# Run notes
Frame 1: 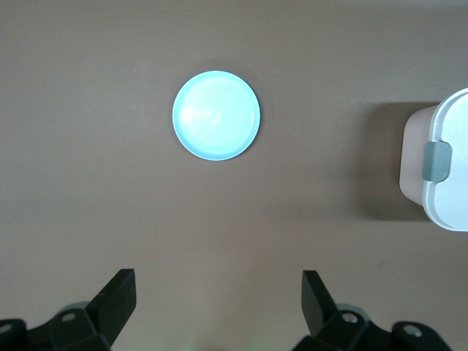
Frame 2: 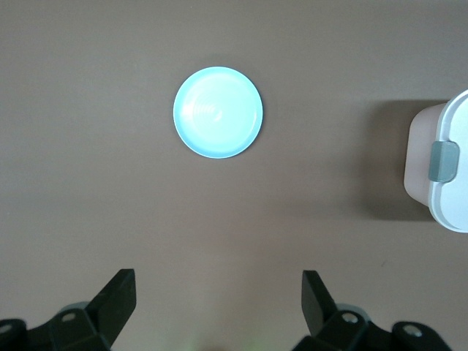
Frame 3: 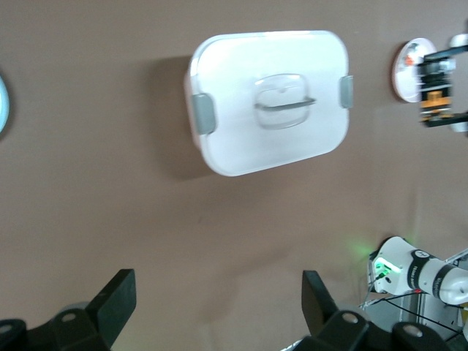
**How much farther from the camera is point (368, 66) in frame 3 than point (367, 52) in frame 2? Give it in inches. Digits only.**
9.0

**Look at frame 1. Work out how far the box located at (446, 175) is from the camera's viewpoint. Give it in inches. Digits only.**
18.1

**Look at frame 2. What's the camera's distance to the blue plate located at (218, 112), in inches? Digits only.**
23.4

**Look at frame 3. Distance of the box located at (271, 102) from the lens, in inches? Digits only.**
20.4

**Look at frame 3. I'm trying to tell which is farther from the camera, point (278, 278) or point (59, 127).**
point (278, 278)

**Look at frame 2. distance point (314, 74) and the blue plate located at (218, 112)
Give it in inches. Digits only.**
8.3

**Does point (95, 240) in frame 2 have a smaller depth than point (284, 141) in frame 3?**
No

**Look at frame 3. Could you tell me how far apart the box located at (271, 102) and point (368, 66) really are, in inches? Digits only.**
17.9

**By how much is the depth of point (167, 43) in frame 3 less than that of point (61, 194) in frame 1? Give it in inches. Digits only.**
3.7

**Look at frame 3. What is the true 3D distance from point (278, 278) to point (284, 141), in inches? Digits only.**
17.9

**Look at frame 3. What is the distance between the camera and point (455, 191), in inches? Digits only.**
44.6

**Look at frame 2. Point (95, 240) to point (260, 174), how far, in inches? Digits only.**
16.4

